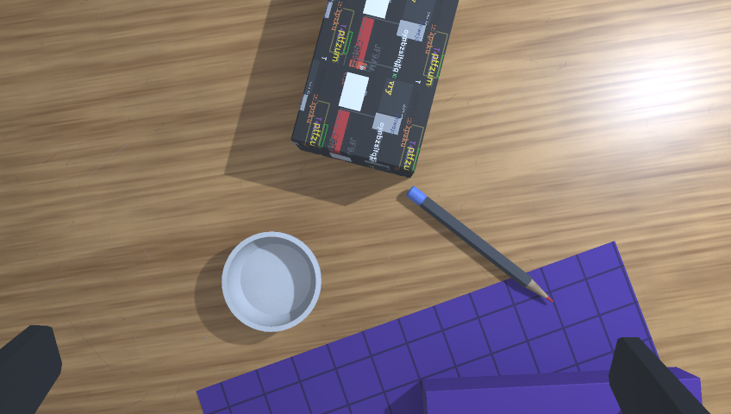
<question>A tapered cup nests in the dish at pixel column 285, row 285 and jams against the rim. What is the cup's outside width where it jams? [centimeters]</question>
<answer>5.6cm</answer>
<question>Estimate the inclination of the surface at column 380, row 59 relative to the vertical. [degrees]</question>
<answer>90°</answer>
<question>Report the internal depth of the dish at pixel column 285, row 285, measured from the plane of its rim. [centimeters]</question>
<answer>1.4cm</answer>
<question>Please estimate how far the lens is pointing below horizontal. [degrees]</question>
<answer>87°</answer>
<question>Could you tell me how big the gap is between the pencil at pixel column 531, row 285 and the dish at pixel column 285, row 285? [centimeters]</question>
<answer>7.0cm</answer>
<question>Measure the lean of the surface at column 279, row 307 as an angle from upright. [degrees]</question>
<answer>90°</answer>
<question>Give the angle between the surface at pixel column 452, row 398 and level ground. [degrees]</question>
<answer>0°</answer>
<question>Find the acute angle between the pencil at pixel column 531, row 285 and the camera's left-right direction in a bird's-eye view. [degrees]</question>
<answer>38°</answer>
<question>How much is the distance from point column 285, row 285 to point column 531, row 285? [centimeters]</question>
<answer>15.6cm</answer>
